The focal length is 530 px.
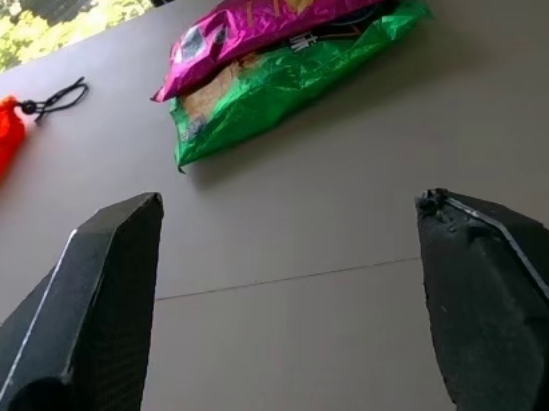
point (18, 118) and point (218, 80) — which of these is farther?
point (18, 118)

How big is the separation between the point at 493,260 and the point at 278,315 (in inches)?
7.89

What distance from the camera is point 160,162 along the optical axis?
0.391 m

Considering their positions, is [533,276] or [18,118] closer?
[533,276]

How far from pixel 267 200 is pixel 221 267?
0.049m

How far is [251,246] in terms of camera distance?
0.990 feet

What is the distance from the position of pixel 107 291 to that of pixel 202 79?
33.2 centimetres

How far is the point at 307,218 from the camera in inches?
11.80

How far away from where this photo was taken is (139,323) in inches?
3.17

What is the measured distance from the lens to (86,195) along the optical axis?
40.9cm

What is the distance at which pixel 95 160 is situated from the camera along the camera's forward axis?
0.437 m

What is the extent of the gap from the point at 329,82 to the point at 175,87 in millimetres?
116

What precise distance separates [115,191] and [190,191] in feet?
0.240

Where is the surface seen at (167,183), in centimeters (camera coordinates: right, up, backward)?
(-7.5, 1.5, -37.2)

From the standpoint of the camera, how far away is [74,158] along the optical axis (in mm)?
457

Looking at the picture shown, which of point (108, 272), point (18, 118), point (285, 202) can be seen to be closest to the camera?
point (108, 272)

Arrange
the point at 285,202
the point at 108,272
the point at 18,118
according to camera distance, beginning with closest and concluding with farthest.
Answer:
the point at 108,272 → the point at 285,202 → the point at 18,118

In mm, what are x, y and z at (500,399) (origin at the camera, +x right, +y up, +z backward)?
(29, -25, -72)

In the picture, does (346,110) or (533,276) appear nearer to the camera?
(533,276)

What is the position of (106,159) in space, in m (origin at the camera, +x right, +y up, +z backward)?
(-0.139, 0.037, -0.431)

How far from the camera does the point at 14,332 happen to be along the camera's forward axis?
0.062m

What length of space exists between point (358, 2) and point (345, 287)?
189 mm

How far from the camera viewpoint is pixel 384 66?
13.95 inches
